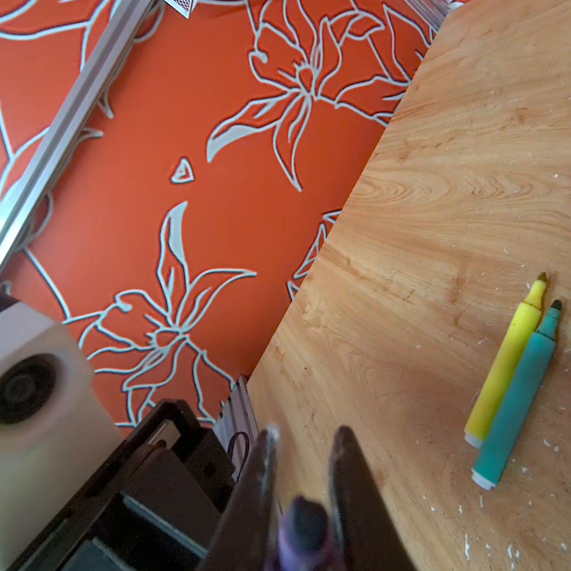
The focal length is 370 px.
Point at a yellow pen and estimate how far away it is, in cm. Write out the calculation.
Location: (528, 311)
Edge pixels: (470, 444), (546, 275)
Span in the image = sqrt((546 - 470)^2 + (444 - 275)^2) = 185 px
Actual span: about 12.3 cm
Depth = focal length * actual span / span in the image = 370 * 12.3 / 185 = 24.6 cm
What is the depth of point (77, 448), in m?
0.134
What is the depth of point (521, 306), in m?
0.263
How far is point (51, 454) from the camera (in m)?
0.124
